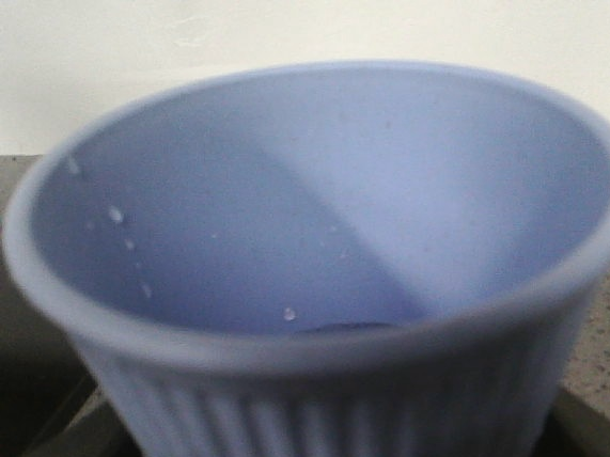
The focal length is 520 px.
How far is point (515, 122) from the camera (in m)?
0.10
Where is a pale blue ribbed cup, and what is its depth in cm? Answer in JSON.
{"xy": [452, 205], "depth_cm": 11.1}
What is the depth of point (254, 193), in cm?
11.3
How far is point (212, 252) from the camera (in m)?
0.11
